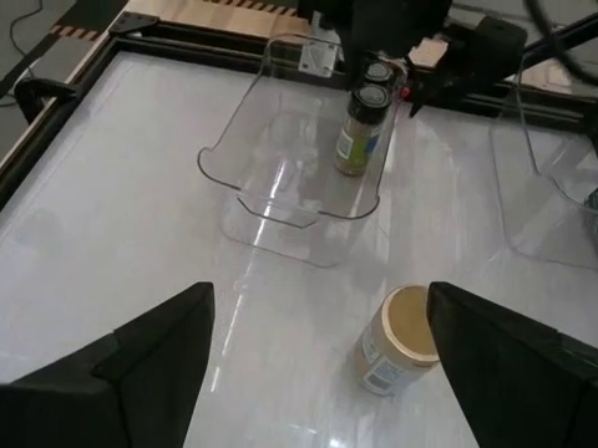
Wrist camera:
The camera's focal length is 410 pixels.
In this image, the black-lidded jar at pixel (370, 101) sits on the gripper's right.
The tan-lidded jar at pixel (395, 354) is positioned to the gripper's right.
Judging by the wrist camera, the tool tip reaches alignment with the black-lidded jar at pixel (370, 101) by moving up.
The along-axis distance from the fingertips to the black-lidded jar at pixel (370, 101) works out to 354 mm.
The approach-axis offset between the TCP and the tan-lidded jar at pixel (395, 354) is 140 mm.
